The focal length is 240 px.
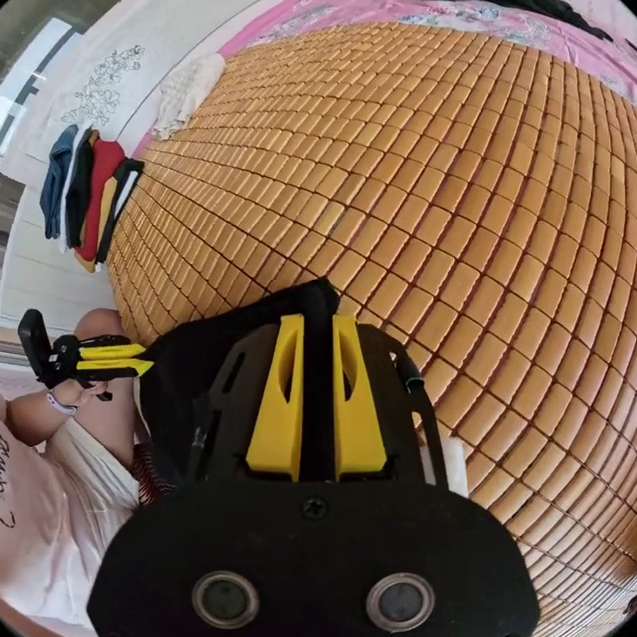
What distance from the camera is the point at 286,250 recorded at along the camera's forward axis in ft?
0.933

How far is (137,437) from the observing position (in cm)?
50.6

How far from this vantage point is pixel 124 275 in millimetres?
490

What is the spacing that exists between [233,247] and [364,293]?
0.663 ft

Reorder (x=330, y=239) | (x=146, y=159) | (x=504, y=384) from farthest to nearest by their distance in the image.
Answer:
1. (x=146, y=159)
2. (x=330, y=239)
3. (x=504, y=384)

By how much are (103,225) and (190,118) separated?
42.8 centimetres

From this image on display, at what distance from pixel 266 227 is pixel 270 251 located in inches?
1.49

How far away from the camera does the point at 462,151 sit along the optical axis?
21.3 centimetres

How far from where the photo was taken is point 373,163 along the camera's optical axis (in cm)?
25.5

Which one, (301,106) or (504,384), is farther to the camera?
(301,106)

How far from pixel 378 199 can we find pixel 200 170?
1.280 ft

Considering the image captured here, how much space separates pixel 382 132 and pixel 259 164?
0.194 meters

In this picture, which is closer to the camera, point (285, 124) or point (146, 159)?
point (285, 124)

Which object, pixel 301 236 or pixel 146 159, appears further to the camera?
pixel 146 159

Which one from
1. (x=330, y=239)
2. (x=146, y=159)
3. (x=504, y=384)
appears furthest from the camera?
(x=146, y=159)

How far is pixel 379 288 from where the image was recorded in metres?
0.232

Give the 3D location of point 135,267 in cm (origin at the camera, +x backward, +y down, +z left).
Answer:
(-46.1, -11.7, 42.1)

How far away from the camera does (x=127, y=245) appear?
0.520 meters

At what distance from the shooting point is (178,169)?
465 mm

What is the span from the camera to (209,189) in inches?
14.95

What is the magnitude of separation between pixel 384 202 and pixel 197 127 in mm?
600

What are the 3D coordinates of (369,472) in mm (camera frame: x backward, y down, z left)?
(-58, 42, -14)

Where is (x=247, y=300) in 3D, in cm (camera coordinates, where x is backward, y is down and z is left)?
(-29.4, -2.3, 8.9)
